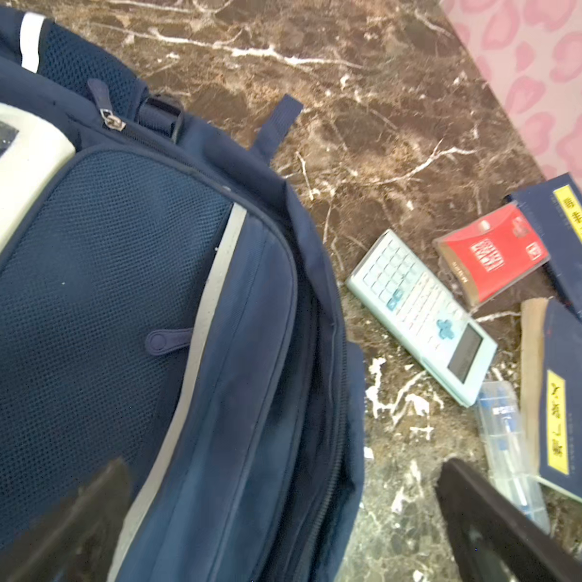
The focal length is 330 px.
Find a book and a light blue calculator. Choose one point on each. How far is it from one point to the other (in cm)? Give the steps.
Book: pixel (562, 364), depth ≈ 37.0 cm
Light blue calculator: pixel (391, 282), depth ≈ 31.9 cm
Difference in the image plane ≈ 23.0 cm
Depth difference = 37.0 − 31.9 = 5.1 cm
Straight-line distance = √(difference in the image plane² + depth difference²) = √(23.0² + 5.1²) = 23.6 cm
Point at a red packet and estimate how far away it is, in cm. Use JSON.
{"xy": [492, 251], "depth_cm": 39.7}
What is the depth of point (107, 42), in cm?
31.4
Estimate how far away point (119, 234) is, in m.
0.194
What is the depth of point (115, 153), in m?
0.200
